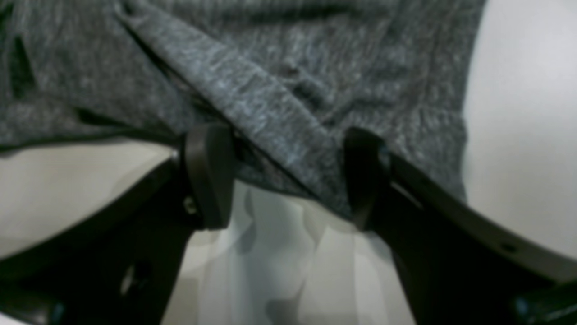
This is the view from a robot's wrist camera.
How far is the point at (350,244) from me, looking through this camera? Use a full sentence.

The photo places the point at (350,244) at a depth of 12.0 cm.

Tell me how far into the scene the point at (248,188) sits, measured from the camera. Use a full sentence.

The camera sees the point at (248,188) at a depth of 11.4 cm.

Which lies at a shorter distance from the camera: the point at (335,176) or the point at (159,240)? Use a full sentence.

Of the point at (335,176) and the point at (159,240), the lower depth value goes to the point at (159,240).

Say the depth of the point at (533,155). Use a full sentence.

The camera sees the point at (533,155) at a depth of 12.1 cm.

